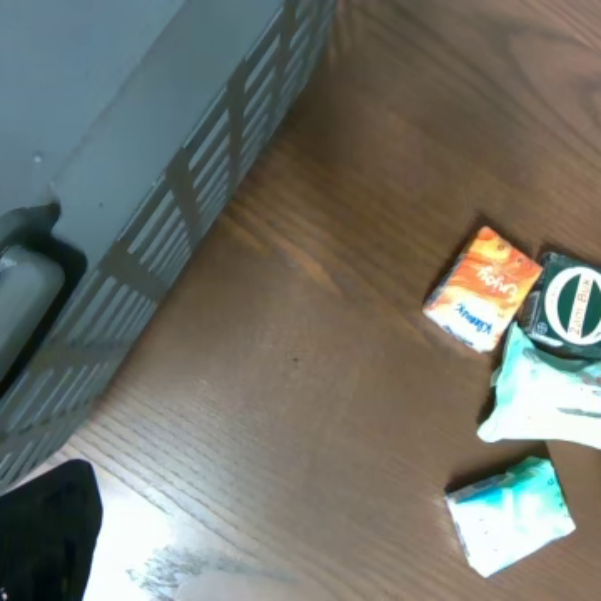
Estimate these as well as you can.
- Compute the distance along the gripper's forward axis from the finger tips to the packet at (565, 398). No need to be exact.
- Approx. 0.23 meters.
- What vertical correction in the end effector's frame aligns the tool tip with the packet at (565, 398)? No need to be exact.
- You'd move 0.15 meters down.
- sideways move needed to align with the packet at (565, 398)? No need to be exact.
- Close to 0.14 meters to the right.
